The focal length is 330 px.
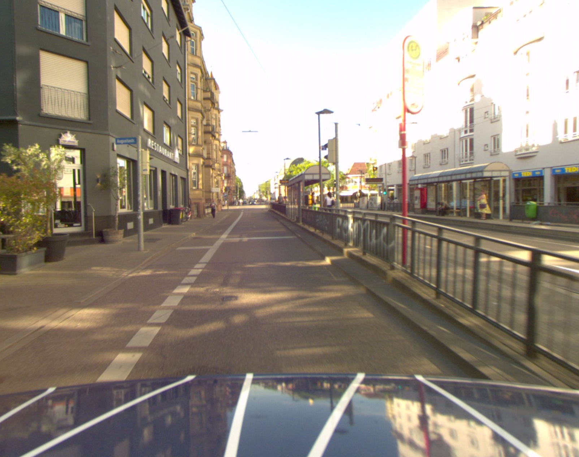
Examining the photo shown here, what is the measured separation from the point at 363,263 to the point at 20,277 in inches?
290

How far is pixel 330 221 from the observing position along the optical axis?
33.8ft

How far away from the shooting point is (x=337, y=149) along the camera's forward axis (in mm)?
9938

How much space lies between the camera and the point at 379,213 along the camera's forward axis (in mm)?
29237

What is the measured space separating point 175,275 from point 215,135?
33215 mm

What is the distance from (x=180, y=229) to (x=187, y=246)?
585 centimetres

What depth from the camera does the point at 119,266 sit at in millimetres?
8155

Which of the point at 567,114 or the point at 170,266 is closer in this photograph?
the point at 170,266

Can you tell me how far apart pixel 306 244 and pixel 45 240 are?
7.64 m

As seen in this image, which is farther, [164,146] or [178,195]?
[178,195]

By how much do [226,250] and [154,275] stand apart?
3.54m

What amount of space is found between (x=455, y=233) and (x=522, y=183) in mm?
19895

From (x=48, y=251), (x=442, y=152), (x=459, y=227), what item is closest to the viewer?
(x=48, y=251)

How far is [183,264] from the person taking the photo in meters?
8.82

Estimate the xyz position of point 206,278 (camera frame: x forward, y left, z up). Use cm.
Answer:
(711, 188, -110)

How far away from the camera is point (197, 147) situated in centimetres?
2744

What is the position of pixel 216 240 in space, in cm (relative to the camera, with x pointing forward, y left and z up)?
(1374, 320, -52)

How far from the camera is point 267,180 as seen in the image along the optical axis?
5084 cm

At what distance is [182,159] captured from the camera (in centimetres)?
2433

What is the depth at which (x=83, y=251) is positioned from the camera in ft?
33.1

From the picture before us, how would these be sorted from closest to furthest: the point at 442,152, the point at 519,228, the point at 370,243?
the point at 370,243 → the point at 519,228 → the point at 442,152

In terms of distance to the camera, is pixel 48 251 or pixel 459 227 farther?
pixel 459 227

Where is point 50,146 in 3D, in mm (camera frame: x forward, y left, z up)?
(9605, 7778, 2643)
